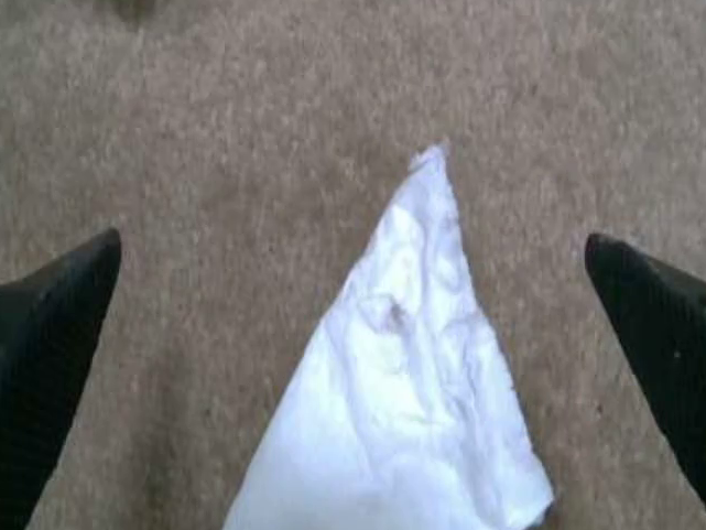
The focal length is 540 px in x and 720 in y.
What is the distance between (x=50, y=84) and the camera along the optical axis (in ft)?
0.544

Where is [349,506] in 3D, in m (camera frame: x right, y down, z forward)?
(-0.001, 0.045, 0.137)

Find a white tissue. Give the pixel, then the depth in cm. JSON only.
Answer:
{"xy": [403, 402], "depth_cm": 13.9}

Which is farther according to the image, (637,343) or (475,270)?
(475,270)

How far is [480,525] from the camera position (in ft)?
0.433

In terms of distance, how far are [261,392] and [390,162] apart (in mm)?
70

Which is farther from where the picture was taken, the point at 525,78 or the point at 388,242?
the point at 525,78

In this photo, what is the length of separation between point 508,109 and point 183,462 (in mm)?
138

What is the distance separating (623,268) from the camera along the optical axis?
0.373 feet

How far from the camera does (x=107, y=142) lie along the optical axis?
6.52 inches

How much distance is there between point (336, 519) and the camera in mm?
137

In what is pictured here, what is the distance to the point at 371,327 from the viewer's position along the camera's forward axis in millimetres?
144

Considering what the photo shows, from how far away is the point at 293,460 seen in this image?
0.142 m

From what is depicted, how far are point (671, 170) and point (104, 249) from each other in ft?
0.618

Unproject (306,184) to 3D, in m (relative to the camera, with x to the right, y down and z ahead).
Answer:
(-0.016, -0.020, 0.174)

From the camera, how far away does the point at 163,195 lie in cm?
16.6

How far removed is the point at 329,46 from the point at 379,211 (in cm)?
4.7

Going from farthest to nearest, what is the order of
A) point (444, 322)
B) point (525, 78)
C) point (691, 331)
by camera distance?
point (525, 78)
point (444, 322)
point (691, 331)
